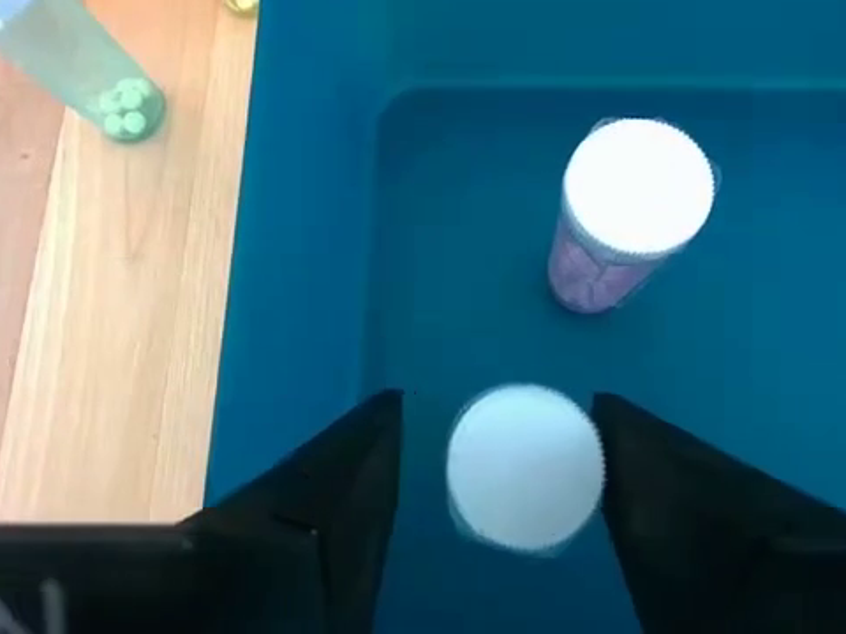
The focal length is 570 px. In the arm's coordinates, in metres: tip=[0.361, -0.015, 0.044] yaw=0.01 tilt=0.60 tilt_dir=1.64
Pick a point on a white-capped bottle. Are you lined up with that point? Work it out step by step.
White-capped bottle: at (526, 467)
Going straight down, the gripper lands at: (500, 421)
Offset right in the image ≈ 0.003 m
Offset up in the image ≈ -0.009 m
Image right, in the arm's axes = (cos(yaw), sin(yaw)) = (cos(0.01), sin(0.01)) = (1.000, 0.010)
Image up, in the arm's axes = (-sin(yaw), cos(yaw)) = (-0.010, 1.000)
Move = offset right * image right + offset up * image up = 0.003 * (1.000, 0.010) + (-0.009) * (-0.010, 1.000) = (0.003, -0.009) m
Goal = tip + move = (0.361, -0.015) + (0.003, -0.009) = (0.364, -0.024) m
Length of the move = sqrt(0.003^2 + (-0.009)^2) = 0.009 m
Lined up (within 0.02 m)? 0.009 < 0.02, so yes
